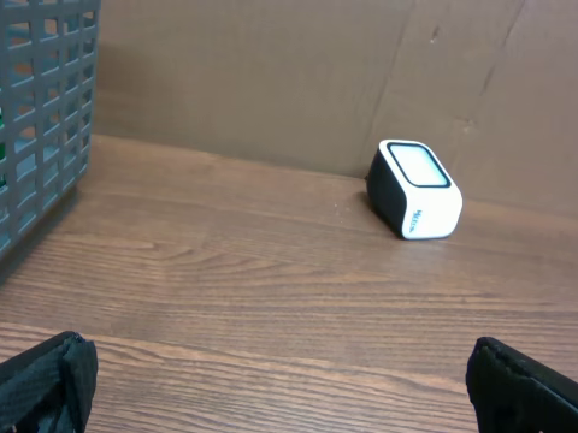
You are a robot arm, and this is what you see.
The point at (247, 100) is at a depth of 22.9 inches.
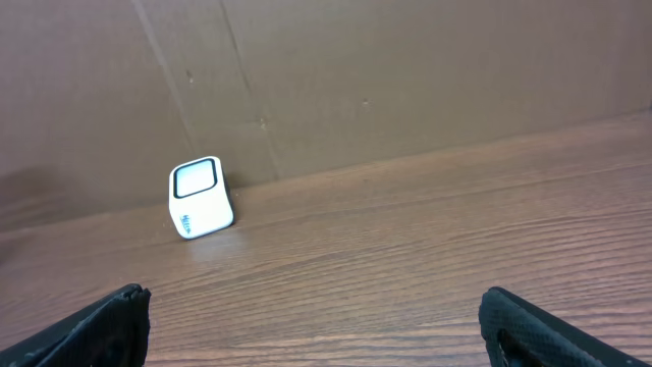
The point at (629, 306) is at a depth of 10.3 inches.
